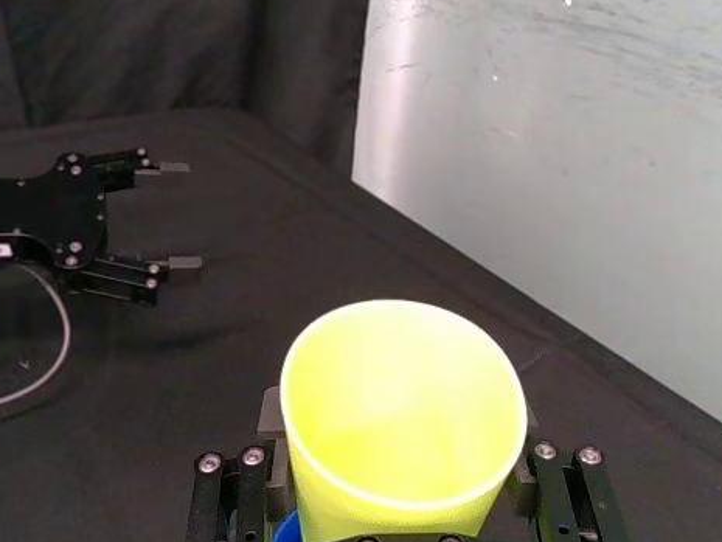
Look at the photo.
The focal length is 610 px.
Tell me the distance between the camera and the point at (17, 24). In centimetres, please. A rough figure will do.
65 cm
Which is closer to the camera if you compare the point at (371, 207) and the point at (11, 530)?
The point at (11, 530)
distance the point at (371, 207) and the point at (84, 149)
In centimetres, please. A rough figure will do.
33 cm
